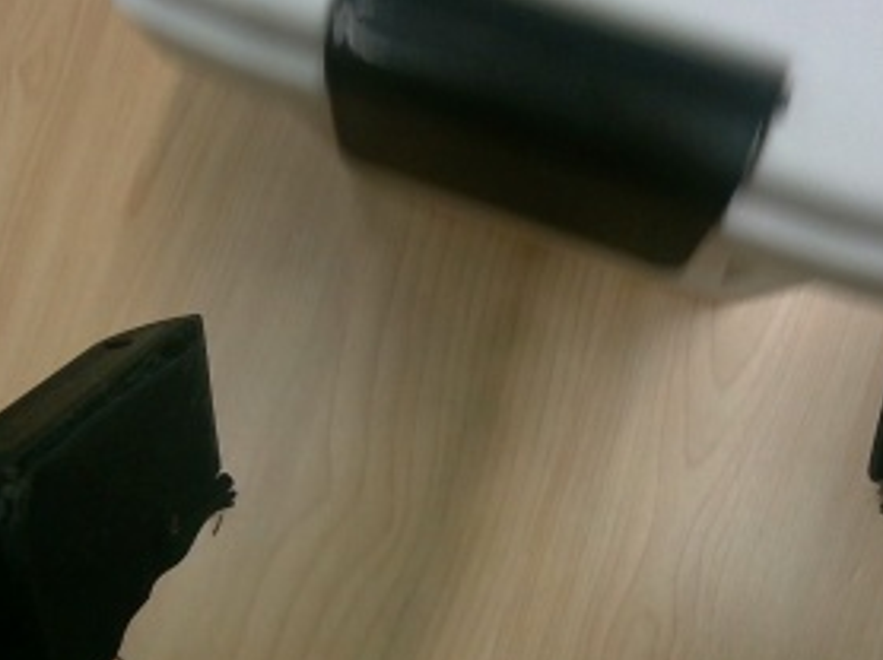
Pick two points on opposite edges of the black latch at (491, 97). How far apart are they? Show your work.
Real size ≈ 6.6 cm
Edges: (325, 47), (747, 176)
Size in pixels = √((747 - 325)² + (176 - 47)²) = 441 px
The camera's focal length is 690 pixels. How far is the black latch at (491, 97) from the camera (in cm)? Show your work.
Depth = focal length · real size / size in pixels = 690 · 6.6 / 441 = 10.3 cm
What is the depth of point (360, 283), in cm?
25.2
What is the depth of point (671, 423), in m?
0.24
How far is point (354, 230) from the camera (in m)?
0.25
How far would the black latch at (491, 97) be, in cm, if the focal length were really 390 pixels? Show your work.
Depth = focal length · real size / size in pixels = 390 · 6.6 / 441 = 5.8 cm
